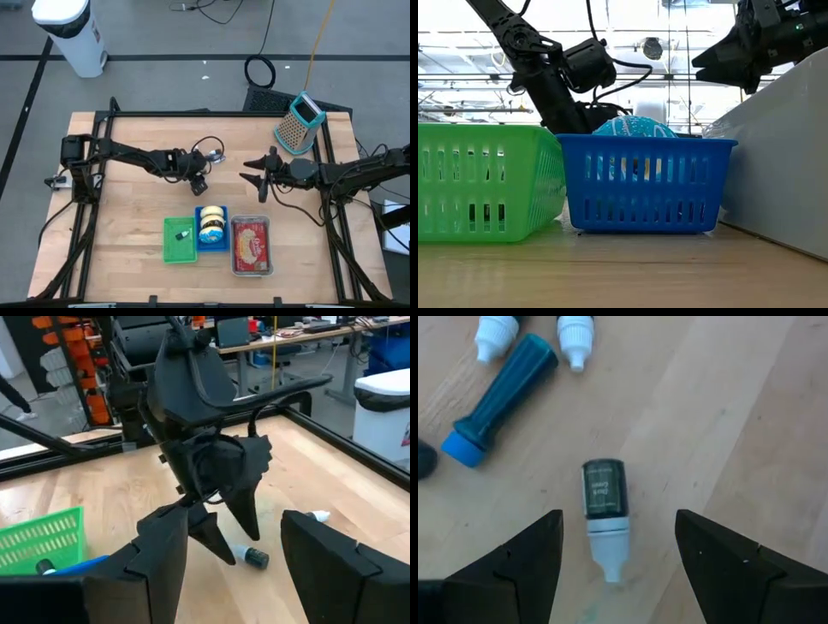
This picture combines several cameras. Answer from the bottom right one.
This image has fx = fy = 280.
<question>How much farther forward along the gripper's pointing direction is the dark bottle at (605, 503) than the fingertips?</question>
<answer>0.7 centimetres</answer>
